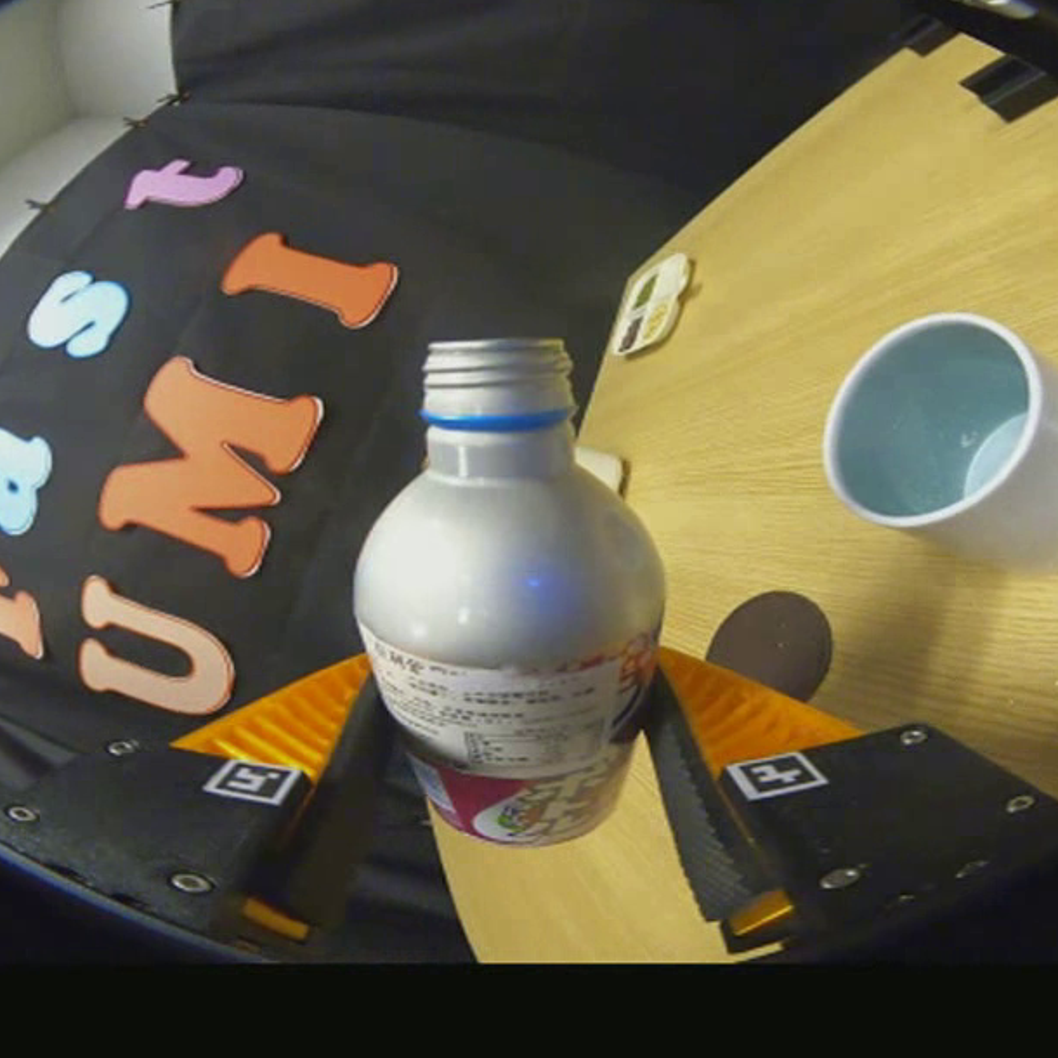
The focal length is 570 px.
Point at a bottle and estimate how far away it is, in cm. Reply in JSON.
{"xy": [510, 561], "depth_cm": 9.2}
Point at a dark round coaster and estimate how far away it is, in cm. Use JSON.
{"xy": [772, 635], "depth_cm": 21.5}
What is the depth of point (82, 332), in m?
0.60
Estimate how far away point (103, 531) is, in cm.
59.4
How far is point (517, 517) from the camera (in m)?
0.10
